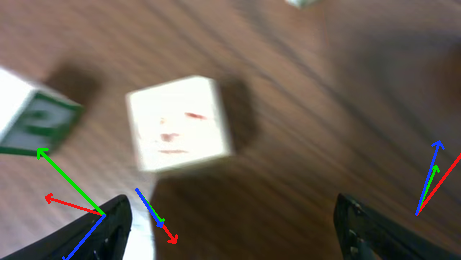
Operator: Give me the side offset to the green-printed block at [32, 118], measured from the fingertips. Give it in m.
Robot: 0.085 left
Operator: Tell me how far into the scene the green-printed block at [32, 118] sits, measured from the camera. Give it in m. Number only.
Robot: 0.101
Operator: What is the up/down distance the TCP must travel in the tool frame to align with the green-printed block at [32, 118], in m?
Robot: 0.033 up
